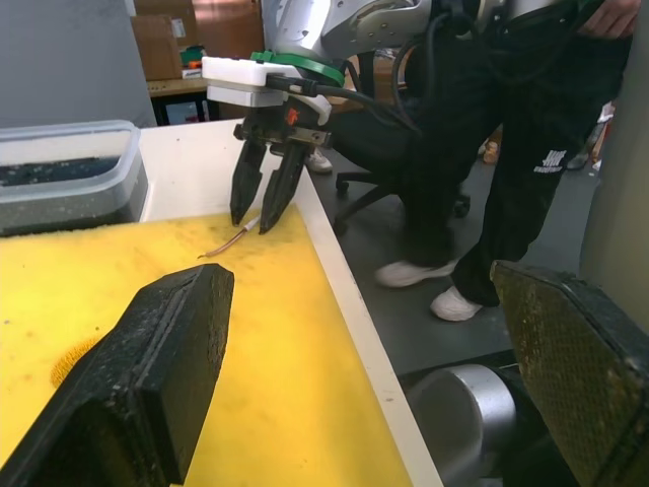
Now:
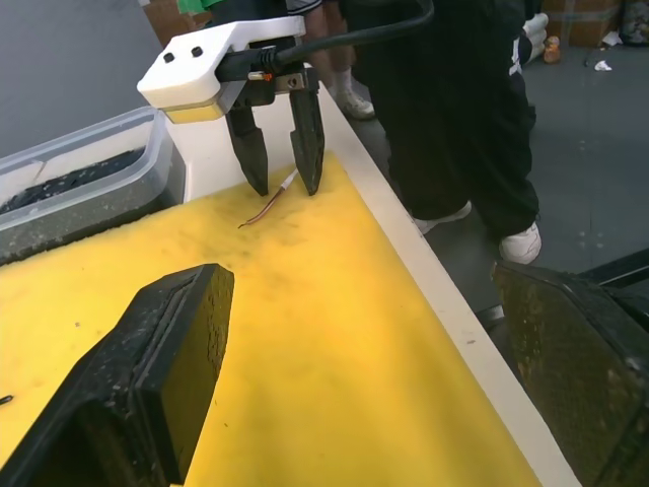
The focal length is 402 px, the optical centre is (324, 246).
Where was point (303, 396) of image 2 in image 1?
[236, 428]
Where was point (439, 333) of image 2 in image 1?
[366, 387]
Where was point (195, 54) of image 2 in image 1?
moved
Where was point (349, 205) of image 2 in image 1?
[303, 258]
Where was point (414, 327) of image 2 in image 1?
[345, 379]
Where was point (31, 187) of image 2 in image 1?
out of view
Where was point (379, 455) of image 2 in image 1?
out of view
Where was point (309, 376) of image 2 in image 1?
[244, 410]
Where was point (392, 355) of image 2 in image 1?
[323, 401]
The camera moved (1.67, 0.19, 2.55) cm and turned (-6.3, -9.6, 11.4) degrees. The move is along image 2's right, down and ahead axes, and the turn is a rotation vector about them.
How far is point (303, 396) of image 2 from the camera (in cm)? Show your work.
Same point in image 1: (236, 428)
Lens distortion: small
With the camera's turn undone = (236, 428) rotated by (6.3, 9.6, -11.4) degrees = (338, 381)
Parallax in x = 338 - 303 = 35 px
Pixels from centre = 338 - 324 = 14 px
Depth = (focal length * move right - pixels from centre * move ahead) / parallax = (402 * 1.67 - 14 * 2.55) / 35 = (671.34 - 35.7) / 35 = 635.64 / 35 = 18.2 cm
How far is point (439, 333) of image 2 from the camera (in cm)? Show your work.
Same point in image 1: (366, 387)
Lens distortion: small
With the camera's turn undone = (366, 387) rotated by (6.3, 9.6, -11.4) degrees = (456, 326)
Parallax in x = 456 - 439 = 17 px
Pixels from centre = 456 - 324 = 132 px
Depth = (focal length * move right - pixels from centre * move ahead) / parallax = (402 * 1.67 - 132 * 2.55) / 17 = (671.34 - 336.6) / 17 = 334.74 / 17 = 19.7 cm
